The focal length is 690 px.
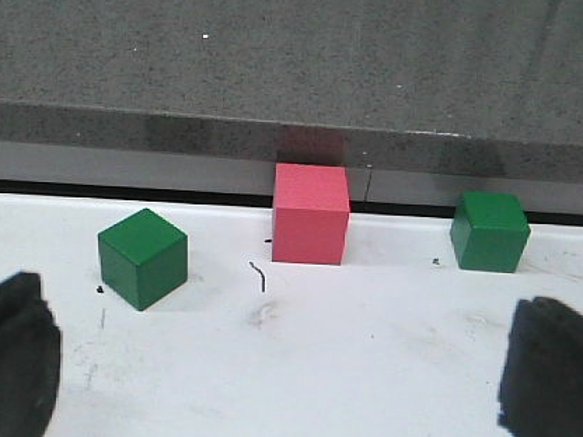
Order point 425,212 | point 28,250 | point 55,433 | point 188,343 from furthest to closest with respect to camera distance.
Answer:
point 425,212 → point 28,250 → point 188,343 → point 55,433

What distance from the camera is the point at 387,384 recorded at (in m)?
0.492

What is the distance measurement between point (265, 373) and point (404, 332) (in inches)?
4.47

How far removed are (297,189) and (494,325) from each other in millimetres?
187

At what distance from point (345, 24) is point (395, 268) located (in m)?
0.294

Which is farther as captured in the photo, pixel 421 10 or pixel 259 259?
pixel 421 10

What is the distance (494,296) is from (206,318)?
0.768 ft

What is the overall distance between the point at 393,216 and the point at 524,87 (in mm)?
181

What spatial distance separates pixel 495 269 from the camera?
588 millimetres

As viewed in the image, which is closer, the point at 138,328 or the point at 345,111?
the point at 138,328

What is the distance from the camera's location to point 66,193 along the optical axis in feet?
2.042

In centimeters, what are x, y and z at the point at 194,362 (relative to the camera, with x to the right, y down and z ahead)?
(-6.8, 10.1, 49.2)

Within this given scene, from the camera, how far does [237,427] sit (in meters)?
0.455

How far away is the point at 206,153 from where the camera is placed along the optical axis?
593 millimetres

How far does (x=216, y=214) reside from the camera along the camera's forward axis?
2.019 feet

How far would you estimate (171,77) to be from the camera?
0.610 m

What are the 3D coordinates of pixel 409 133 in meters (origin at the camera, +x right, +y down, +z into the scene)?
(0.100, -0.072, 0.577)

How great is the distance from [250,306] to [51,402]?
436mm

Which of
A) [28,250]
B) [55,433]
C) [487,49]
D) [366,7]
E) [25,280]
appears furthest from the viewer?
[366,7]

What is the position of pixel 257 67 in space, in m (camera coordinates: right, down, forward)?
(-0.032, -0.142, 0.639)

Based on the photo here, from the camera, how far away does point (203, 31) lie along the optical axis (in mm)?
686

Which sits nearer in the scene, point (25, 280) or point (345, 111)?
point (25, 280)

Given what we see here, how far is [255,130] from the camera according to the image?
1.888ft
